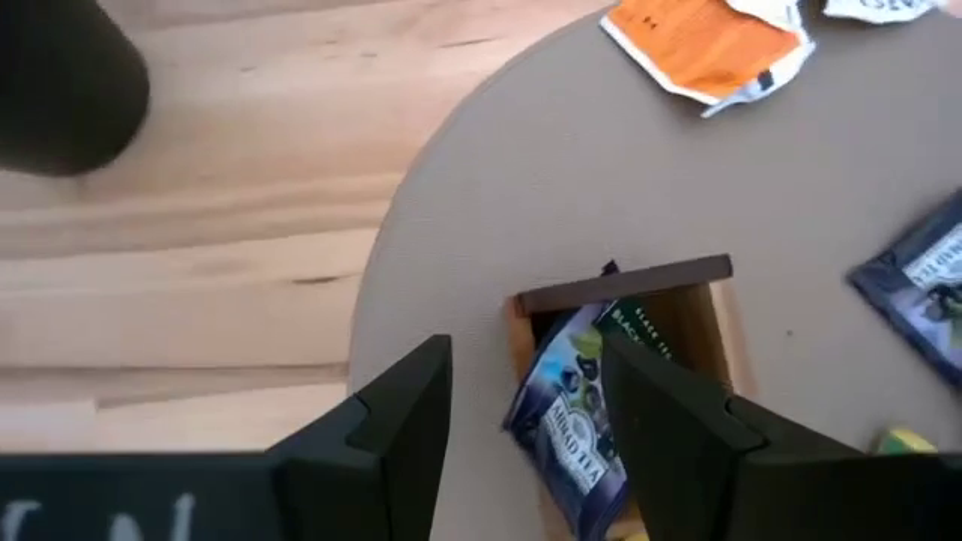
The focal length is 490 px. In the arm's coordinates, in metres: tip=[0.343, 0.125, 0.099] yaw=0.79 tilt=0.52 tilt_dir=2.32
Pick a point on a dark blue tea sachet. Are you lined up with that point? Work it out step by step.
Dark blue tea sachet: pixel (579, 414)
Where the gripper would land: (511, 359)
Gap right in the image ≈ 0.020 m
Gap up in the image ≈ -0.016 m
Image right, in the arm's axes = (cos(yaw), sin(yaw)) = (cos(0.79), sin(0.79)) = (0.704, 0.710)
Image up, in the arm's axes = (-sin(yaw), cos(yaw)) = (-0.710, 0.704)
Move = gap right × image right + gap up × image up = 0.020 × (0.704, 0.710) + (-0.016) × (-0.710, 0.704) = (0.025, 0.003) m
Goal = tip + move = (0.343, 0.125) + (0.025, 0.003) = (0.368, 0.128) m
Distance to move = √(0.025² + 0.003²) = 0.025 m
Lined up (within 0.02 m)? 0.025 ≥ 0.02, so no
